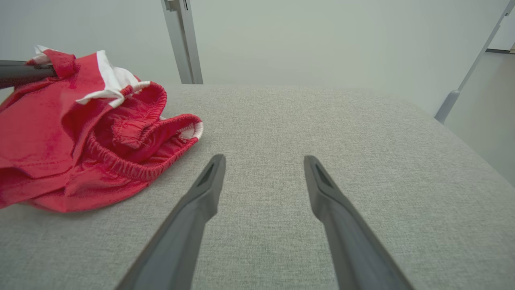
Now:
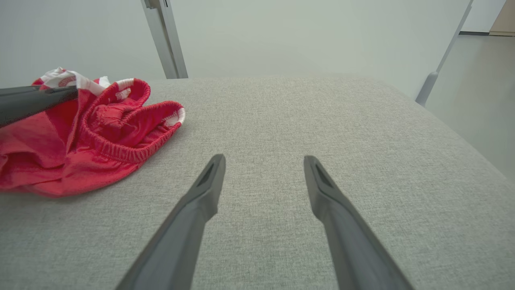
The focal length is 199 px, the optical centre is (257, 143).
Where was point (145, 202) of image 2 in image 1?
[154, 226]
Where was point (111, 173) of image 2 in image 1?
[119, 190]
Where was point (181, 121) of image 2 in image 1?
[198, 136]
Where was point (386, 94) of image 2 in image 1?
[414, 115]
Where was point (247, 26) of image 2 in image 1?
[266, 34]
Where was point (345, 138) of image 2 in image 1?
[372, 165]
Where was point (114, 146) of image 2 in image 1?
[127, 165]
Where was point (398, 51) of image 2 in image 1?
[420, 67]
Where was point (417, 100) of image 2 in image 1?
[436, 117]
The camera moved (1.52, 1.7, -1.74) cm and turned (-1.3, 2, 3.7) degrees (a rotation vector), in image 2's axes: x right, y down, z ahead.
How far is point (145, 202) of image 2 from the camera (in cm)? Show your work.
In image 1: (154, 226)
Lens distortion: small
Without the rotation = (154, 226) rotated by (1.3, -2, -3.7) degrees = (152, 229)
Parallax in y = 229 - 202 = 27 px
Pixels from centre = 229 - 143 = 86 px
Depth = (focal length * move down - pixels from centre * move ahead) / parallax = (199 * 1.7 - 86 * (-1.74)) / 27 = (338.3 - (-149.64)) / 27 = 487.94 / 27 = 18.1 cm
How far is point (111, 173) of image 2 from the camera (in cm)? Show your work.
In image 1: (119, 190)
Lens distortion: small
Without the rotation = (119, 190) rotated by (1.3, -2, -3.7) degrees = (113, 196)
Parallax in y = 196 - 173 = 23 px
Pixels from centre = 196 - 143 = 53 px
Depth = (focal length * move down - pixels from centre * move ahead) / parallax = (199 * 1.7 - 53 * (-1.74)) / 23 = (338.3 - (-92.22)) / 23 = 430.52 / 23 = 18.7 cm
